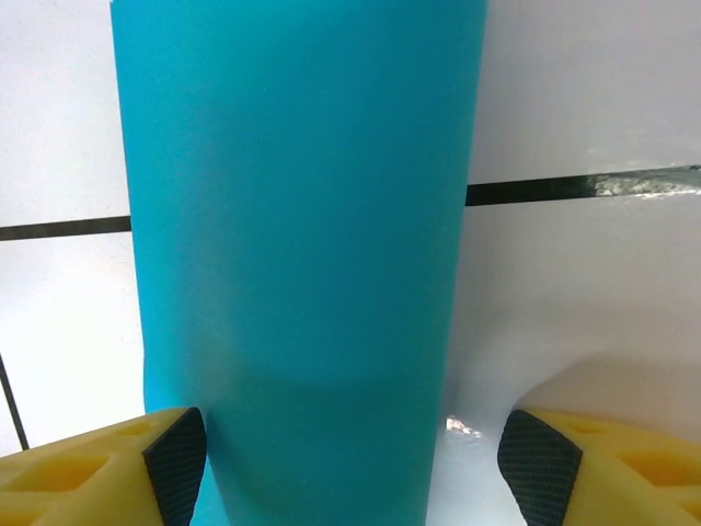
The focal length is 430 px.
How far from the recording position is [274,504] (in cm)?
10.1

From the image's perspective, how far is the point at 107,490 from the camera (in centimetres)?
6.0

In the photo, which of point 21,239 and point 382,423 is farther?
point 21,239

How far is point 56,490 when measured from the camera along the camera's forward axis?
0.229ft

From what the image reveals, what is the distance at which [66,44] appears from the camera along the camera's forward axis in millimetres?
100

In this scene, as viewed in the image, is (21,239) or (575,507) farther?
(21,239)

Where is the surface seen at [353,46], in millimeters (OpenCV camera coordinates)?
(0, -36, 70)

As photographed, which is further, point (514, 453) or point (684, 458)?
point (514, 453)

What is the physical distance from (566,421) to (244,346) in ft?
0.212

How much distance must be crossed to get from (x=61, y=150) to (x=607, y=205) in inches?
4.87

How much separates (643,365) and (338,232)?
0.200ft

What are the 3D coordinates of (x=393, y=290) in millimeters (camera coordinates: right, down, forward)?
(8, 4, 81)

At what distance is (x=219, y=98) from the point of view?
8.2 cm

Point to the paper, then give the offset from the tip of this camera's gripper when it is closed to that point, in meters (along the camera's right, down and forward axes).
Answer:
[297, 242], offset (-0.012, -0.039, -0.011)

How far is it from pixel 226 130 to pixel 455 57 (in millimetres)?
43

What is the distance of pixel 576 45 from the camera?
0.228 feet

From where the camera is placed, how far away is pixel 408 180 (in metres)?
0.076

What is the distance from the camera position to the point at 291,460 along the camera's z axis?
0.098 meters
